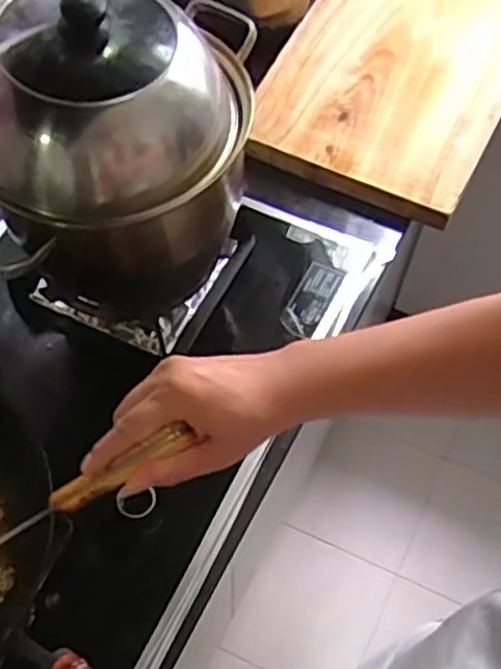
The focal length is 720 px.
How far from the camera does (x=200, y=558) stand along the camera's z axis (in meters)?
0.763

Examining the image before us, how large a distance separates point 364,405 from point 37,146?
37.2 centimetres

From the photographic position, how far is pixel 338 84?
1101 millimetres

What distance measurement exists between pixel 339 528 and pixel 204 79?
1063 mm

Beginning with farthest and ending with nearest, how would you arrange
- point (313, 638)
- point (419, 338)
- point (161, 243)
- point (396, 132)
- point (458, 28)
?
point (313, 638) > point (458, 28) > point (396, 132) > point (161, 243) > point (419, 338)

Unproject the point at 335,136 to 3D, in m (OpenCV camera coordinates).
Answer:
(0.115, -0.262, 1.059)

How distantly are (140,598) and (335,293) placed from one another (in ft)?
1.473

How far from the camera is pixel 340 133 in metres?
1.067

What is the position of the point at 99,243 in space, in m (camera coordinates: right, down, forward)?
(-0.139, -0.078, 0.678)

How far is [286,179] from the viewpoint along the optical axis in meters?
1.065

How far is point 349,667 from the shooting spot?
1.392 meters

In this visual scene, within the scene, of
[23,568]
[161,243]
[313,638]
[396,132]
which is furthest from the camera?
[313,638]

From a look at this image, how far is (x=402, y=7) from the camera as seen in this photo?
118.8 cm

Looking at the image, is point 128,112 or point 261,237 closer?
point 128,112

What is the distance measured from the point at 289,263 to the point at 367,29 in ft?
1.380

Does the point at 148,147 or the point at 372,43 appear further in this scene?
the point at 372,43

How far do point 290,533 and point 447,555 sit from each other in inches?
13.74

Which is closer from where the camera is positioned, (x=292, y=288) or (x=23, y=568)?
(x=23, y=568)

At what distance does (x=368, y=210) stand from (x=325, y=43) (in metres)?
0.271

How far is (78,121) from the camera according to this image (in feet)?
2.148

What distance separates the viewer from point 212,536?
77.1 centimetres

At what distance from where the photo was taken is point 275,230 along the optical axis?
0.988 m

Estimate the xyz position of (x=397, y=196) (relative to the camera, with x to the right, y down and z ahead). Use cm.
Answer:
(19.3, -17.4, 100.4)
